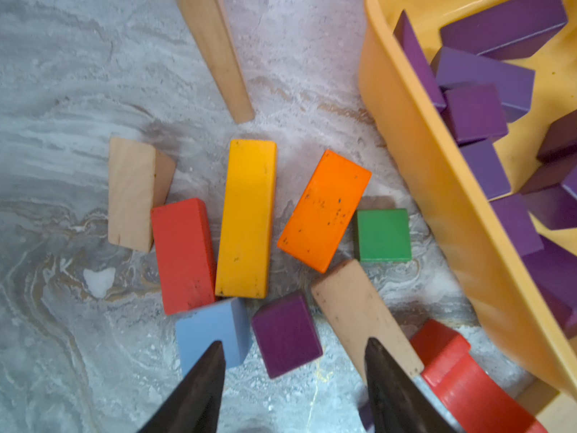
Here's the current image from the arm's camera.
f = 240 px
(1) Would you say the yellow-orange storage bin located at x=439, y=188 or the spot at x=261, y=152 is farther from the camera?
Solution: The spot at x=261, y=152.
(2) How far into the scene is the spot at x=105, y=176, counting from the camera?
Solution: 6.8 inches.
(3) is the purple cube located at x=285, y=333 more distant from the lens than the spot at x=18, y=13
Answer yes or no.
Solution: No.
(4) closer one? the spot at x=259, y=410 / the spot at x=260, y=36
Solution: The spot at x=259, y=410.
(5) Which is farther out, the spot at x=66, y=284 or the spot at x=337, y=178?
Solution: The spot at x=66, y=284.
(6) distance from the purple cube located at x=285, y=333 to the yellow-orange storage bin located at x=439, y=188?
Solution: 4.0 inches.
